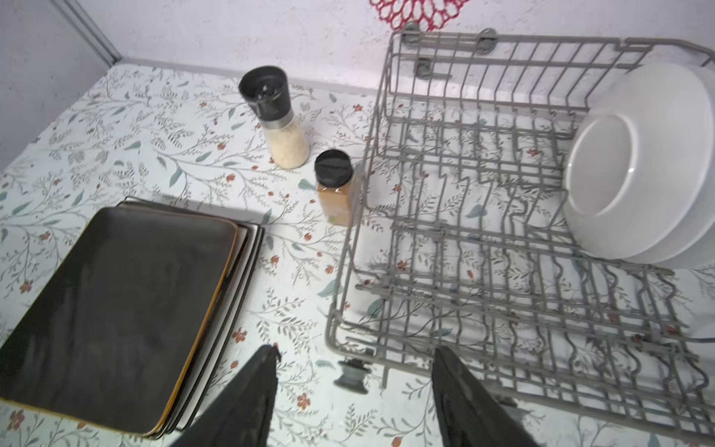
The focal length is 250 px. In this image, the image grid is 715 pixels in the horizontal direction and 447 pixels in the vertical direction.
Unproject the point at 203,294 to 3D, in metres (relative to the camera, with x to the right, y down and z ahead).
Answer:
(-0.164, 0.079, 0.274)

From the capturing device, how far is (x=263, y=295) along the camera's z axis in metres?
0.323

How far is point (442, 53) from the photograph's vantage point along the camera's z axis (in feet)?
1.402

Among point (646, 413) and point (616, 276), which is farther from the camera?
point (616, 276)

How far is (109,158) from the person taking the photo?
0.457 metres

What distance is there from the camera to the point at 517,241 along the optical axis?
12.96 inches

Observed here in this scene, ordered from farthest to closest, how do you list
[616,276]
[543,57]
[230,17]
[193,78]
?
[193,78] → [230,17] → [543,57] → [616,276]

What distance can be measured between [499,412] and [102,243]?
43.1cm

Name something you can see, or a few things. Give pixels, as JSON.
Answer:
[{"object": "grey wire dish rack", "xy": [483, 251]}]

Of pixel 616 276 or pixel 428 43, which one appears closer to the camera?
pixel 616 276

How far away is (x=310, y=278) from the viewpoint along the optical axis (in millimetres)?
330

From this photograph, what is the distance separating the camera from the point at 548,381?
26.1 centimetres

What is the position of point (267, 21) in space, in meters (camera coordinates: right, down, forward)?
(-0.165, -0.348, 0.474)

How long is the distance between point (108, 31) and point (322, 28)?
54.9 centimetres

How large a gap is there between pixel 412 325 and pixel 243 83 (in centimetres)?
34.9

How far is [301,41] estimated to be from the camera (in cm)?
48.9

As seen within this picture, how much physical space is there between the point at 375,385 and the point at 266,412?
0.723ft

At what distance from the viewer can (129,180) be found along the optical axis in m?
0.430
